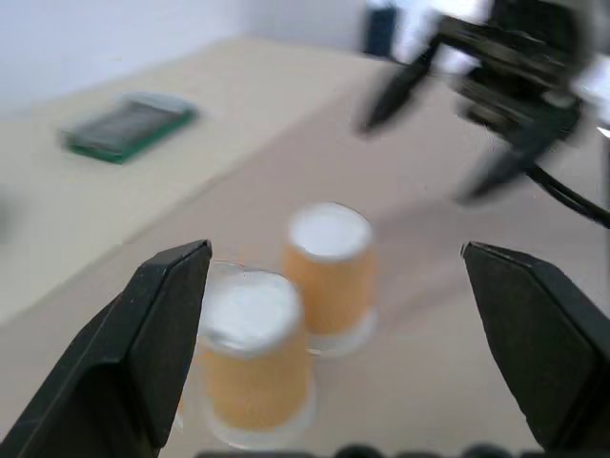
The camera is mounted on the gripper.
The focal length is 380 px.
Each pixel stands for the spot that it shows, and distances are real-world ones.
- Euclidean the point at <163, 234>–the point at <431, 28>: 279 mm
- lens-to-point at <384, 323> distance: 274 mm
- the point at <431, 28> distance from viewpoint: 214 mm
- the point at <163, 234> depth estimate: 357 mm
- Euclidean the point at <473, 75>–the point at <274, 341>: 180 mm
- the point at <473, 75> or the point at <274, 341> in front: the point at <274, 341>
